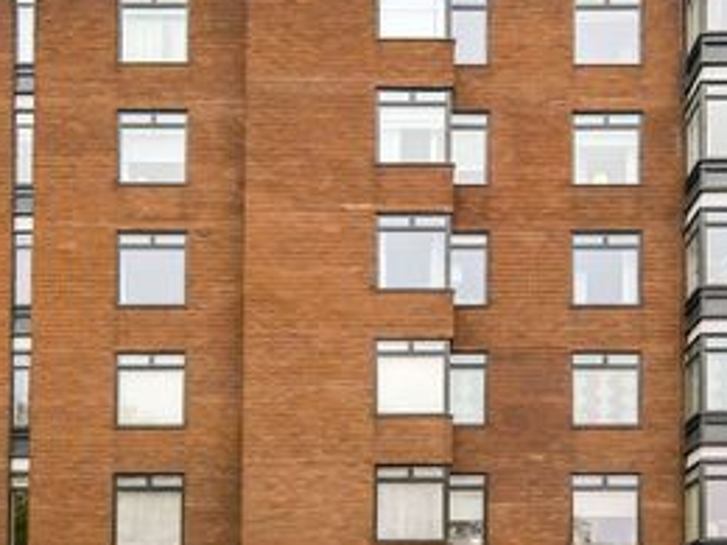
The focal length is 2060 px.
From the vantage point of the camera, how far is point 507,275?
40844mm

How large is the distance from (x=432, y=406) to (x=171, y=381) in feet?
17.4

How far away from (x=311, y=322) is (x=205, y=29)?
21.0ft

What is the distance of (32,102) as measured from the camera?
4136 centimetres

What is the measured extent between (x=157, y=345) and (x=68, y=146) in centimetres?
431

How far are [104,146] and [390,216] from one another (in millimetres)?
5973

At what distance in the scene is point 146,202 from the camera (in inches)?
1613

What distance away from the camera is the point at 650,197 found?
40.8 meters

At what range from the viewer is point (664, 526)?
40.0 metres

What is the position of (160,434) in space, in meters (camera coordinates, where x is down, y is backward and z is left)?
(3.17, -40.58, 3.95)

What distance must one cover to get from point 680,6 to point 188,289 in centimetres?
1131

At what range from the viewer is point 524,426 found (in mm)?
40503

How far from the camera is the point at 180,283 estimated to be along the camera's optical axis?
40914mm

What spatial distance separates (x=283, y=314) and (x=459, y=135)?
5.26 m

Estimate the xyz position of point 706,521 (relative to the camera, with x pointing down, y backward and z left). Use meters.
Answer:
(4.68, -38.49, -6.43)

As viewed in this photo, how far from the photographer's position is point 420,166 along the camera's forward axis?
3961cm

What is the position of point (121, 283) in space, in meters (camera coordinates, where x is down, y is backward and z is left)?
(0.22, -40.95, 4.76)

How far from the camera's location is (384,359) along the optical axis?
39.3m
